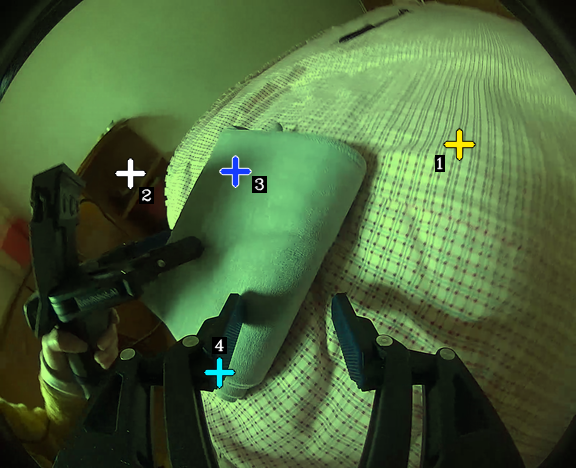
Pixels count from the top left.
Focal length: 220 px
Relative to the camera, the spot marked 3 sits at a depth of 16.5 cm.
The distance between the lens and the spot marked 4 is 7.1 cm.
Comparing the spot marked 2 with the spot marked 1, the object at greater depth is the spot marked 2.
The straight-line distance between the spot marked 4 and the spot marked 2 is 127.4 cm.
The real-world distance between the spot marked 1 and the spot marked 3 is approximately 16.7 cm.
